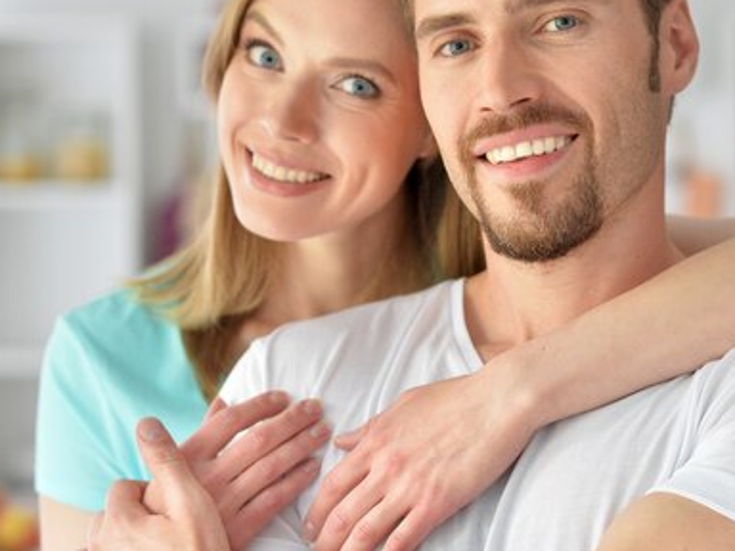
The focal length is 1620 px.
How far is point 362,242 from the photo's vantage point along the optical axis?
214cm

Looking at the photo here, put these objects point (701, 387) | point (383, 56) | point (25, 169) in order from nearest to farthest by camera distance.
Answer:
1. point (701, 387)
2. point (383, 56)
3. point (25, 169)

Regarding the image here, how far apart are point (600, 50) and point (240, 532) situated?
23.5 inches

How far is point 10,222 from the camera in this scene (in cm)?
527

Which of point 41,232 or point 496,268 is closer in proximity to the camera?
point 496,268

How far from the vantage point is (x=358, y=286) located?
2.15 metres

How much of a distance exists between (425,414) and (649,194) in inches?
14.0

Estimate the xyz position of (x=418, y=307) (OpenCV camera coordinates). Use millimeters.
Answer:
(56, 35, 1790)

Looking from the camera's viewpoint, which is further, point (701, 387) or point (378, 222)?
point (378, 222)

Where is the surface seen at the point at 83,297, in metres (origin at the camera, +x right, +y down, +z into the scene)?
(-0.91, 0.07, 5.23)

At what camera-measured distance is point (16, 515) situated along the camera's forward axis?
3350 millimetres

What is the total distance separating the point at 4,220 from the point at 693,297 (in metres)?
3.98

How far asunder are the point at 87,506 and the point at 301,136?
537mm

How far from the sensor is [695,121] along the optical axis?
203 inches

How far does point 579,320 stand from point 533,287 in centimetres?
10

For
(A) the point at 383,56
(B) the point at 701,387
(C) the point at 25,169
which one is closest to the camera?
(B) the point at 701,387

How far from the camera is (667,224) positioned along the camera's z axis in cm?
196

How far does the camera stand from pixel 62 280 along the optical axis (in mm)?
5249

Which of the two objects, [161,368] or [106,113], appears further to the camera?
[106,113]

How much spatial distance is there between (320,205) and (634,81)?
1.59 feet

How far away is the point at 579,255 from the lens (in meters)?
1.68

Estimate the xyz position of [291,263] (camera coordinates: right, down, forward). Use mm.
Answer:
(-100, -17, 2164)

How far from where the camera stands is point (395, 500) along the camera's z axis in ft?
5.05
